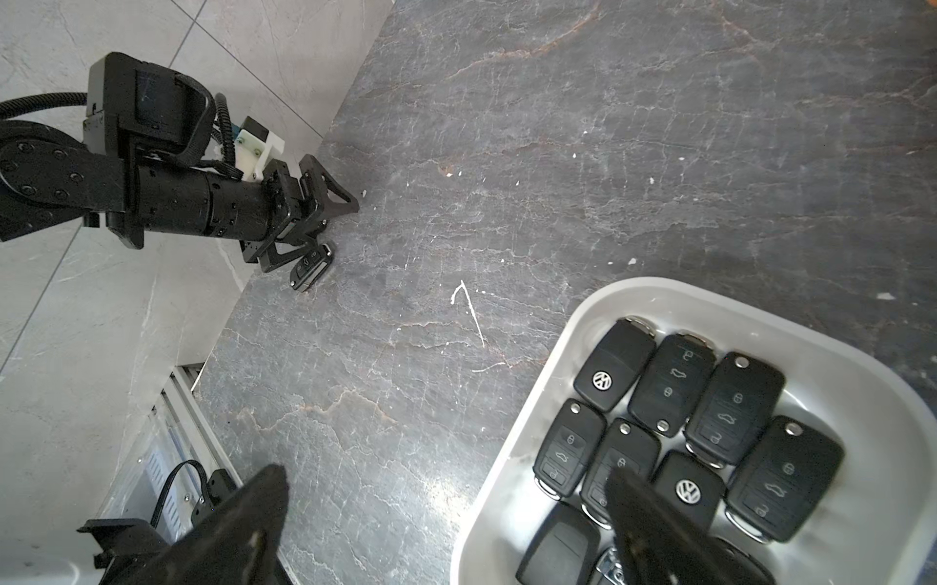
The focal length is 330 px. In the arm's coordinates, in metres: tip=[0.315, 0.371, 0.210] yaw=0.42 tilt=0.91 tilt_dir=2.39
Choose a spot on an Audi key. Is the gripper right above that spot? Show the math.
Audi key: pixel (727, 423)
Going straight down, the gripper lands at: (556, 445)
Error right in the image ≈ 0.105 m
Error up in the image ≈ 0.015 m
Image right, in the arm's axes = (cos(yaw), sin(yaw)) = (cos(0.42), sin(0.42)) = (0.913, 0.408)
Image up, in the arm's axes = (-sin(yaw), cos(yaw)) = (-0.408, 0.913)
Move = error right × image right + error up × image up = 0.105 × (0.913, 0.408) + 0.015 × (-0.408, 0.913) = (0.090, 0.057) m
Goal = tip + move = (0.315, 0.371) + (0.090, 0.057) = (0.405, 0.428) m
Distance to move = √(0.090² + 0.057²) = 0.107 m
Lined up (within 0.02 m)? 0.107 ≥ 0.02, so no
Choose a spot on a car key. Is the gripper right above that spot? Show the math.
Car key: pixel (613, 366)
Going straight down, the gripper lands at: (556, 445)
Error right in the image ≈ 0.046 m
Error up in the image ≈ 0.051 m
Image right, in the arm's axes = (cos(yaw), sin(yaw)) = (cos(0.42), sin(0.42)) = (0.913, 0.408)
Image up, in the arm's axes = (-sin(yaw), cos(yaw)) = (-0.408, 0.913)
Move = error right × image right + error up × image up = 0.046 × (0.913, 0.408) + 0.051 × (-0.408, 0.913) = (0.021, 0.065) m
Goal = tip + move = (0.315, 0.371) + (0.021, 0.065) = (0.336, 0.436) m
Distance to move = √(0.021² + 0.065²) = 0.068 m
Lined up (within 0.02 m)? 0.068 ≥ 0.02, so no
